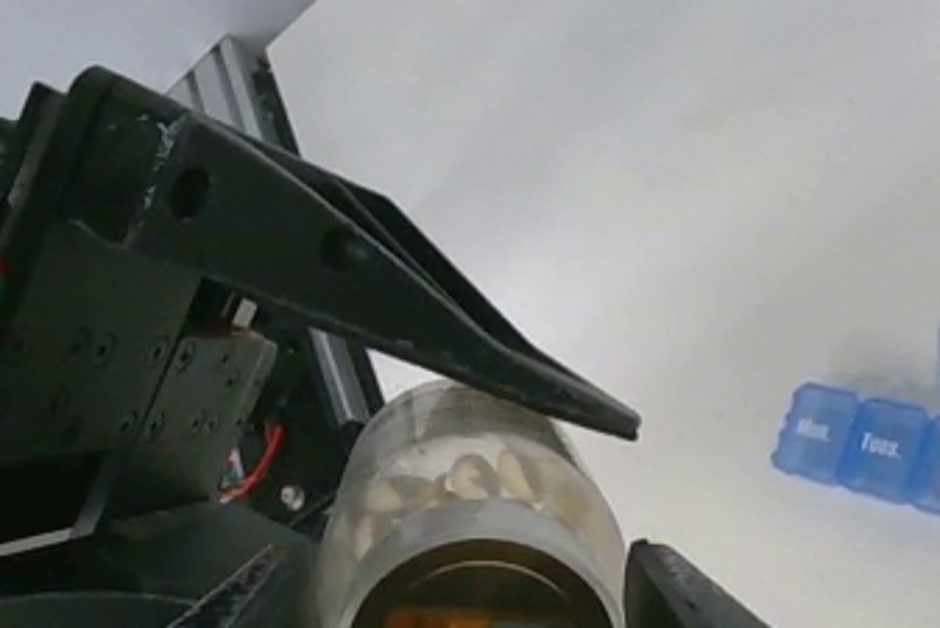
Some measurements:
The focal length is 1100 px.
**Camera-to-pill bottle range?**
14.5cm

